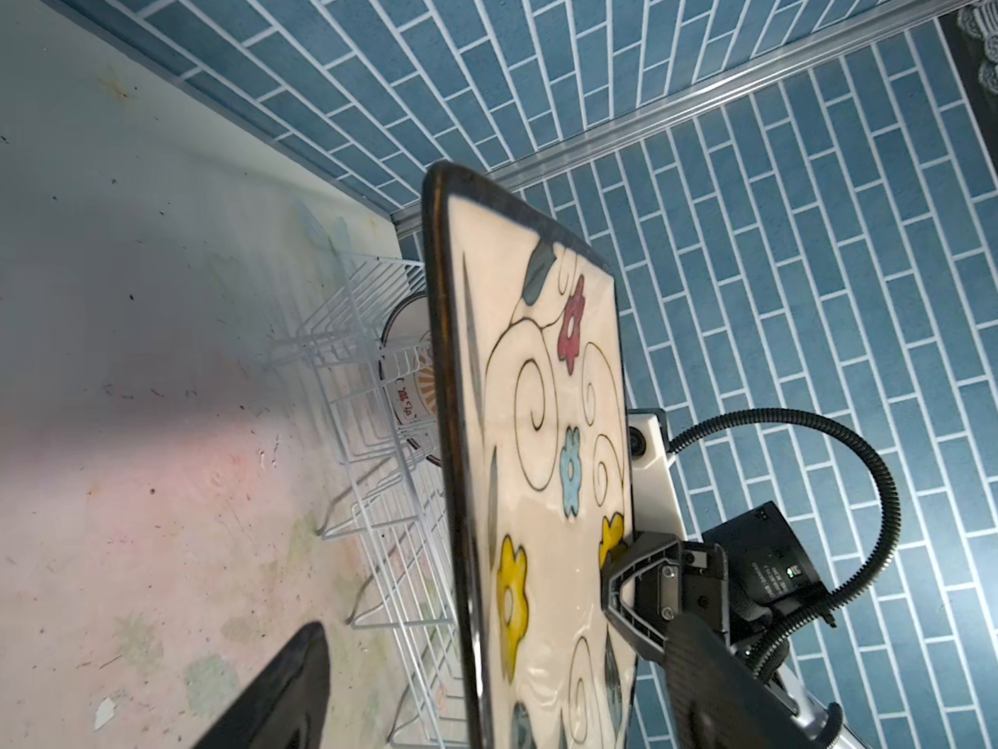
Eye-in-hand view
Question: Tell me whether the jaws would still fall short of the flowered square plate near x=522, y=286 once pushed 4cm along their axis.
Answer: Yes

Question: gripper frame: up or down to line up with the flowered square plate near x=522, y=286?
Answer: Up

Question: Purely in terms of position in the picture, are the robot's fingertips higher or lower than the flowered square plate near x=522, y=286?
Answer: Lower

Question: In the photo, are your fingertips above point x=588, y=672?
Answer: Yes

